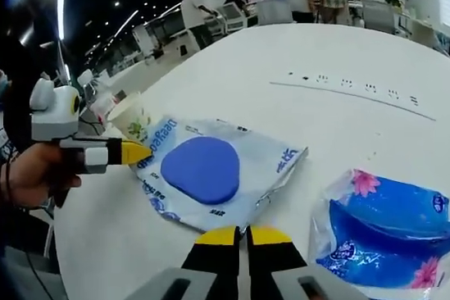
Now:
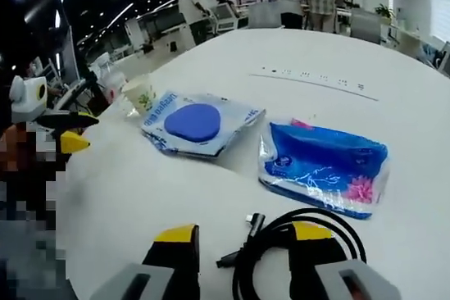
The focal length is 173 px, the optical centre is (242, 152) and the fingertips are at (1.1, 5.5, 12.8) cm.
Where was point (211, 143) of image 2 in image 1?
[229, 212]
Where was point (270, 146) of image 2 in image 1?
[326, 233]
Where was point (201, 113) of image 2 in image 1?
[210, 153]
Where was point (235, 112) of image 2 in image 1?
[261, 153]
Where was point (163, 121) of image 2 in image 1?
[160, 163]
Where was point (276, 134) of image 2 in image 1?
[336, 212]
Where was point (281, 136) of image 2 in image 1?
[343, 216]
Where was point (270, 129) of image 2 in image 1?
[329, 207]
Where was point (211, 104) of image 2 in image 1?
[224, 138]
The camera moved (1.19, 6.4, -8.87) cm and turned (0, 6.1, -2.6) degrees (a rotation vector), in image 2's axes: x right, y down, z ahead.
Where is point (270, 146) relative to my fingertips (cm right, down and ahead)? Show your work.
In image 1: (326, 233)
Lens distortion: too large to triangulate
Depth ≈ 19.0 cm
Right of the camera = (x − centre x) × depth ÷ focal length = (270 − 242) × 19.0 ÷ 173 = 3.1 cm
Down from the camera = (y − centre y) × depth ÷ focal length = (146 − 152) × 19.0 ÷ 173 = -0.7 cm
From the fingertips = (right, down, depth) − fingertips = (3.1, -0.7, 19.0) − (1.1, 5.5, 12.8) = (2.0, -6.2, 6.2) cm
Between the fingers? no
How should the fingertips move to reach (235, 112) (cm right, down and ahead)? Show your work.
In image 1: (261, 153)
Lens distortion: small
With the camera's turn undone = (261, 153) rotated by (0, -6.1, 2.6) degrees = (242, 153)
Shift in y = 153 − 112 = 41 px
Pixels from centre = 153 − 152 = 1 px
Depth = (focal length × move down − pixels from centre × move ahead) ÷ shift = (173 × 6.4 − 1 × (-8.87)) ÷ 41 = (1107.2 − (-8.87)) ÷ 41 = 1116.07 ÷ 41 = 27.2 cm
Right of the camera = (x − centre x) × depth ÷ focal length = (235 − 242) × 27.2 ÷ 173 = -1.1 cm
Down from the camera = (y − centre y) × depth ÷ focal length = (112 − 152) × 27.2 ÷ 173 = -6.3 cm
From the fingertips = (right, down, depth) − fingertips = (-1.1, -6.3, 27.2) − (1.1, 5.5, 12.8) = (-2.2, -11.8, 14.4) cm
Between the fingers? no
